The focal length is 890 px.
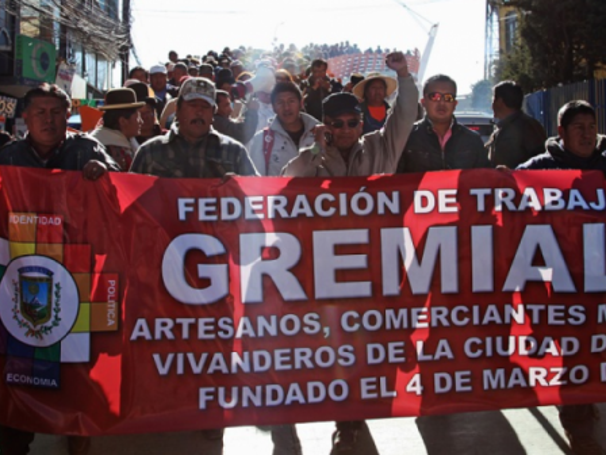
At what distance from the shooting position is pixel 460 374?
14.4 feet

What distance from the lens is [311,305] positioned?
14.3 feet

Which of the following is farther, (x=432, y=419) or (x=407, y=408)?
(x=432, y=419)

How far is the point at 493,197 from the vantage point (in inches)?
179

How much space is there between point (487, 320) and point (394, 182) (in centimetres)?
84

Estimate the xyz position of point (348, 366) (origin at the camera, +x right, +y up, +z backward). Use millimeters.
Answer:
(221, -677, -4324)

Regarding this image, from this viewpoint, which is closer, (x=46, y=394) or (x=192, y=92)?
(x=46, y=394)

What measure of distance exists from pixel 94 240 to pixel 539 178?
2289 mm

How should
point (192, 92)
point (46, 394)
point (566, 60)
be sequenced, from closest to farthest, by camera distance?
point (46, 394) → point (192, 92) → point (566, 60)

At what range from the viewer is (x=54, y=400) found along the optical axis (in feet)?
13.8

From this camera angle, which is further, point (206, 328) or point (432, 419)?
point (432, 419)

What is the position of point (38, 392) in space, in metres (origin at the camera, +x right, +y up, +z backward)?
(-1.25, -0.78, -4.20)

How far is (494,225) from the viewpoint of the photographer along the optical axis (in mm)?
4518

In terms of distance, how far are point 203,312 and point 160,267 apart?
0.31 meters

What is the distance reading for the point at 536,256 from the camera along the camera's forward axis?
4514 mm

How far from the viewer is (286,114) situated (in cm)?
689

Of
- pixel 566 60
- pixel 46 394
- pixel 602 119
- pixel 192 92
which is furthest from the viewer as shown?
pixel 566 60

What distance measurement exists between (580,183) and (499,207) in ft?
1.54

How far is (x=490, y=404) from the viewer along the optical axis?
14.4ft

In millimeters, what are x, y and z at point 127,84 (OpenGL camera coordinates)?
(-1762, 1435, -8909)

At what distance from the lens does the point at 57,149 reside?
190 inches

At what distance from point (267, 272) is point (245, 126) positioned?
4.43 metres

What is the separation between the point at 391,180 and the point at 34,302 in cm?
185
